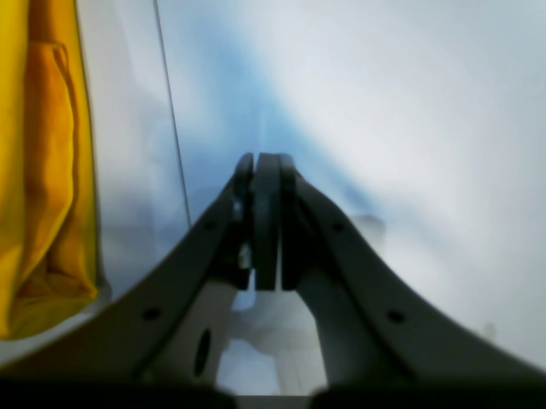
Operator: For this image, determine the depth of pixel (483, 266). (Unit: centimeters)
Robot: The camera is 16.0 centimetres from pixel (483, 266).
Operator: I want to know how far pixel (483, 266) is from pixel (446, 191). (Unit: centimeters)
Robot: Best guess: 4.4 centimetres.
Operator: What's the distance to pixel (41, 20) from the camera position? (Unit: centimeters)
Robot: 15.3 centimetres from the camera.
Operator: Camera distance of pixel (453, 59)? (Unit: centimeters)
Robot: Looks like 14.5 centimetres.
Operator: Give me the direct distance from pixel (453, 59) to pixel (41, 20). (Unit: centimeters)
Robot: 20.1 centimetres or so.
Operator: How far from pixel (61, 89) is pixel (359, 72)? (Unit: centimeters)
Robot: About 15.0 centimetres, straight-line.
